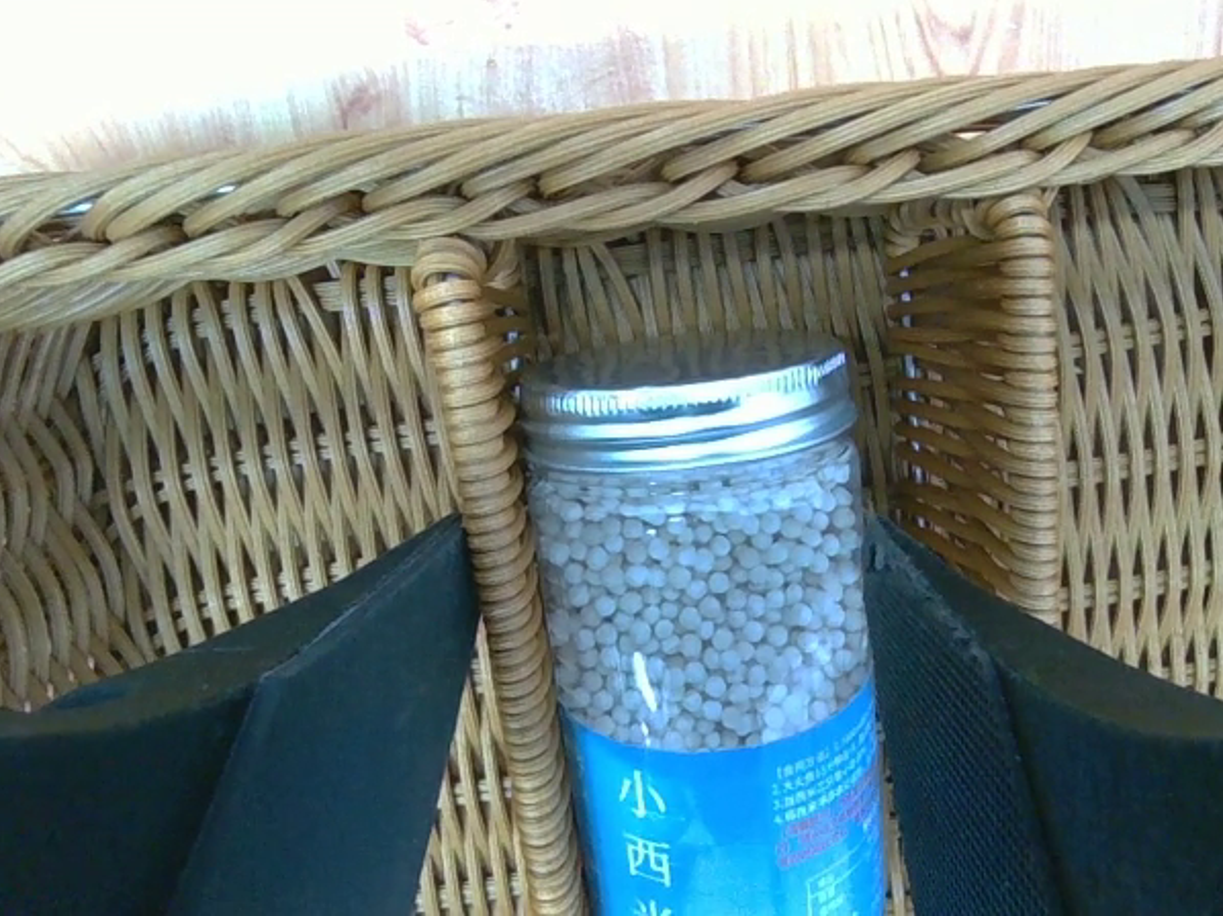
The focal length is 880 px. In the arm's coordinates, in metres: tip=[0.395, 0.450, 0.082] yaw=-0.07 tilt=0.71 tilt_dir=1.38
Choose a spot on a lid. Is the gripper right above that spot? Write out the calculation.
Lid: at (667, 403)
Going straight down, the gripper lands at: (664, 535)
Gap right in the picture ≈ -0.001 m
Gap up in the picture ≈ 0.025 m
Picture right, in the arm's axes = (cos(yaw), sin(yaw)) = (cos(-0.07), sin(-0.07)) = (0.998, -0.070)
Picture up, in the arm's axes = (-sin(yaw), cos(yaw)) = (0.070, 0.998)
Move = gap right × picture right + gap up × picture up = -0.001 × (0.998, -0.070) + 0.025 × (0.070, 0.998) = (0.001, 0.025) m
Target = tip + move = (0.395, 0.450) + (0.001, 0.025) = (0.396, 0.475) m
Distance to move = √(0.001² + 0.025²) = 0.025 m
Lined up (within 0.02 m)? 0.025 ≥ 0.02, so no
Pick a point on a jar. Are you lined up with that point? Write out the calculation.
Jar: at (692, 450)
Going straight down, the gripper lands at: (664, 535)
Gap right in the picture ≈ 0.003 m
Gap up in the picture ≈ 0.018 m
Picture right, in the arm's axes = (cos(yaw), sin(yaw)) = (cos(-0.07), sin(-0.07)) = (0.998, -0.070)
Picture up, in the arm's axes = (-sin(yaw), cos(yaw)) = (0.070, 0.998)
Move = gap right × picture right + gap up × picture up = 0.003 × (0.998, -0.070) + 0.018 × (0.070, 0.998) = (0.004, 0.018) m
Target = tip + move = (0.395, 0.450) + (0.004, 0.018) = (0.399, 0.468) m
Distance to move = √(0.004² + 0.018²) = 0.018 m
Lined up (within 0.02 m)? 0.018 < 0.02, so yes
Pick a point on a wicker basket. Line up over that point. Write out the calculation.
Wicker basket: at (1187, 281)
Going straight down, the gripper lands at: (664, 535)
Gap right in the picture ≈ 0.115 m
Gap up in the picture ≈ 0.041 m
Picture right, in the arm's axes = (cos(yaw), sin(yaw)) = (cos(-0.07), sin(-0.07)) = (0.998, -0.070)
Picture up, in the arm's axes = (-sin(yaw), cos(yaw)) = (0.070, 0.998)
Move = gap right × picture right + gap up × picture up = 0.115 × (0.998, -0.070) + 0.041 × (0.070, 0.998) = (0.118, 0.033) m
Target = tip + move = (0.395, 0.450) + (0.118, 0.033) = (0.513, 0.483) m
Distance to move = √(0.118² + 0.033²) = 0.123 m
Lined up before the move (within 0.02 m)? 0.123 ≥ 0.02, so no
